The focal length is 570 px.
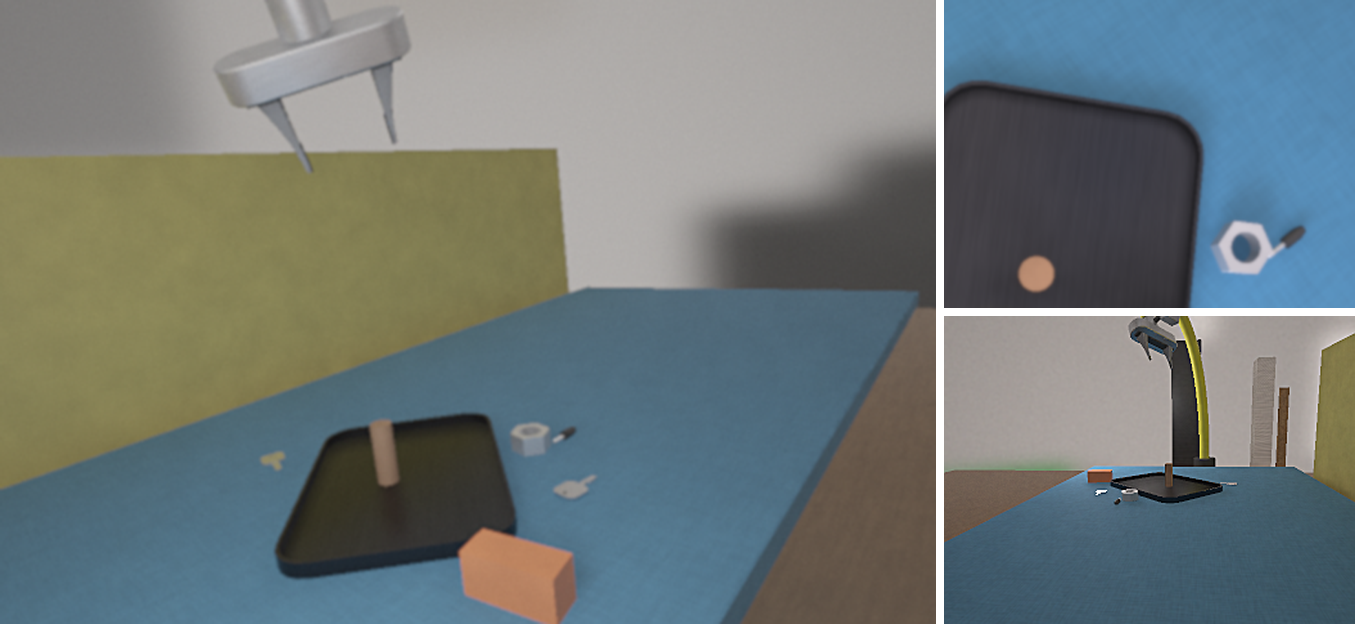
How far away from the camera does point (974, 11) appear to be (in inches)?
17.62

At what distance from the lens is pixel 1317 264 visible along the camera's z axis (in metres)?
0.467

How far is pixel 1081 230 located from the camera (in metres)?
0.427

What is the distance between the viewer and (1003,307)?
40.2 centimetres

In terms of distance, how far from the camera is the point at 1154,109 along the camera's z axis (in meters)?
0.448
